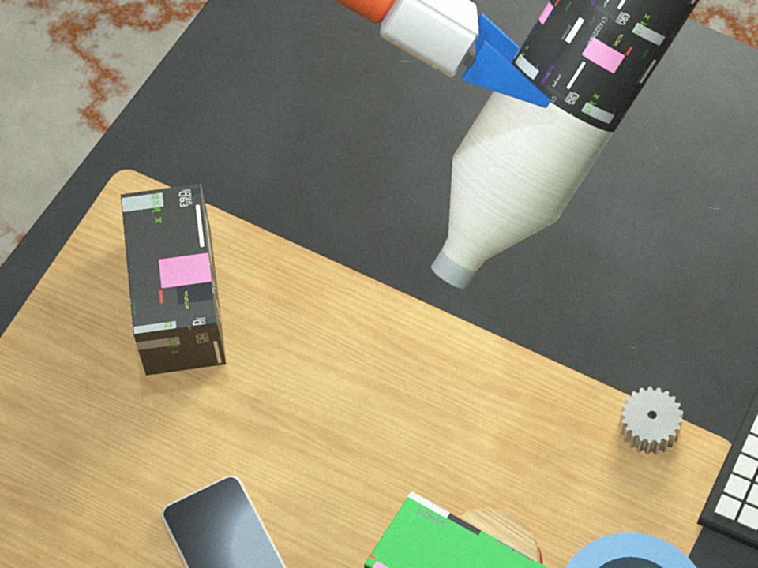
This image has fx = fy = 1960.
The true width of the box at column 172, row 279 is 0.2 feet.
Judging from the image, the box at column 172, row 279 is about 0.5 feet long.
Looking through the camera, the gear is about 5.1 feet away.
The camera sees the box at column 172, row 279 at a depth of 5.2 feet.
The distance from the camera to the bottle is 4.4 feet.
